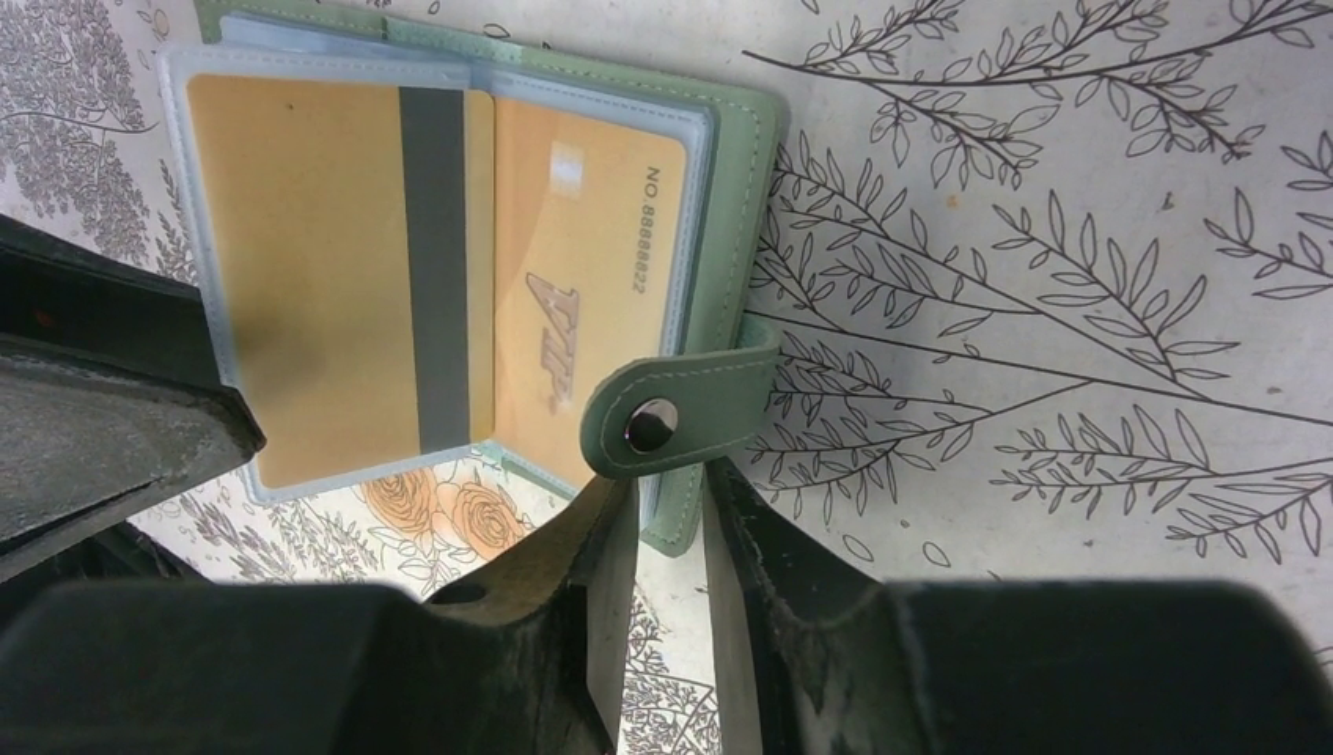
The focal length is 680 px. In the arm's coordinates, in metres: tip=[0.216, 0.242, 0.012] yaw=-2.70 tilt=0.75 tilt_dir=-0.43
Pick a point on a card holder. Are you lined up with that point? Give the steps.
Card holder: at (709, 381)
Spot straight below the gripper: (674, 465)
Gap right in the image ≈ 0.020 m
Gap up in the image ≈ 0.028 m
Image right, in the arm's axes = (cos(yaw), sin(yaw)) = (cos(-2.70), sin(-2.70)) = (-0.904, -0.427)
Image up, in the arm's axes = (-sin(yaw), cos(yaw)) = (0.427, -0.904)
Move = gap right * image right + gap up * image up = 0.020 * (-0.904, -0.427) + 0.028 * (0.427, -0.904) = (-0.006, -0.034) m
Target = tip + move = (0.216, 0.242) + (-0.006, -0.034) = (0.210, 0.208) m
Distance to move = sqrt((-0.006)^2 + (-0.034)^2) = 0.035 m
Lined up (within 0.02 m)? 0.035 >= 0.02, so no
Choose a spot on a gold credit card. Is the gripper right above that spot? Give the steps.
Gold credit card: at (590, 173)
Spot straight below the gripper: (674, 465)
Gap right in the image ≈ -0.014 m
Gap up in the image ≈ 0.062 m
Image right, in the arm's axes = (cos(yaw), sin(yaw)) = (cos(-2.70), sin(-2.70)) = (-0.904, -0.427)
Image up, in the arm's axes = (-sin(yaw), cos(yaw)) = (0.427, -0.904)
Move = gap right * image right + gap up * image up = -0.014 * (-0.904, -0.427) + 0.062 * (0.427, -0.904) = (0.039, -0.050) m
Target = tip + move = (0.216, 0.242) + (0.039, -0.050) = (0.255, 0.192) m
Distance to move = sqrt(0.039^2 + (-0.050)^2) = 0.063 m
Lined up (within 0.02 m)? 0.063 >= 0.02, so no
